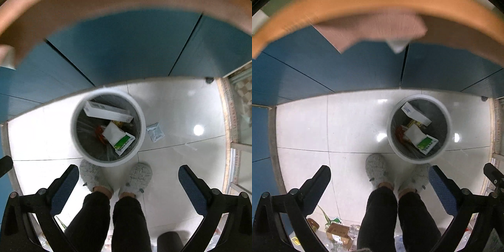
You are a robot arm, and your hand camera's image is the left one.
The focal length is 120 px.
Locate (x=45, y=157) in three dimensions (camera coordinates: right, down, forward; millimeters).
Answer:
(-471, 178, 571)

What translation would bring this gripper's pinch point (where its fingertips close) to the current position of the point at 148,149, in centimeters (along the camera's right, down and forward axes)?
(9.3, 6.2, 39.8)

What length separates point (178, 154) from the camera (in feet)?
1.688

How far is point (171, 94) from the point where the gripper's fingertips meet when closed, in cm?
49.1

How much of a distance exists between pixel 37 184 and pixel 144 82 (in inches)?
35.29

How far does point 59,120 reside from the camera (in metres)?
0.570

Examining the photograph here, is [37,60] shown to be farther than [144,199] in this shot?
No

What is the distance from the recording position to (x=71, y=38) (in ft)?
0.607

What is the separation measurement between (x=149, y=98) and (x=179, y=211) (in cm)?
63.4

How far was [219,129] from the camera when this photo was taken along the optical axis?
19.87 inches

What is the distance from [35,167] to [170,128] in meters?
0.815

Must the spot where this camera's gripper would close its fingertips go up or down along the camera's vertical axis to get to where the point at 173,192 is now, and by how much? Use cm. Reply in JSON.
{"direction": "down", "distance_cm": 28.7}

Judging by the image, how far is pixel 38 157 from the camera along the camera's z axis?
0.572m

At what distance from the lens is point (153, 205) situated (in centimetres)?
50.8

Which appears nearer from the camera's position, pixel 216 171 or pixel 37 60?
pixel 37 60

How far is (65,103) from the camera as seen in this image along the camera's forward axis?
0.568 metres

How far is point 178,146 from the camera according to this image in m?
0.516

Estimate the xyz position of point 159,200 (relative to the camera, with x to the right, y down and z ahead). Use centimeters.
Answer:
(17.0, 37.3, 50.7)

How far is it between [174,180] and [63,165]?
0.575 meters

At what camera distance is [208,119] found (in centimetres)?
51.1

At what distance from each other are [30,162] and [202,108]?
1.060 m

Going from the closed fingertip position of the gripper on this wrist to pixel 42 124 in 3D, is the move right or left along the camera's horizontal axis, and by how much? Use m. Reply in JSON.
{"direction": "left", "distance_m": 0.489}

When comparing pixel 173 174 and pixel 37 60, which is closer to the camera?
pixel 37 60

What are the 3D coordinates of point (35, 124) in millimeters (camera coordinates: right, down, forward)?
(-541, -16, 576)

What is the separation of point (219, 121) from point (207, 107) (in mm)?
110
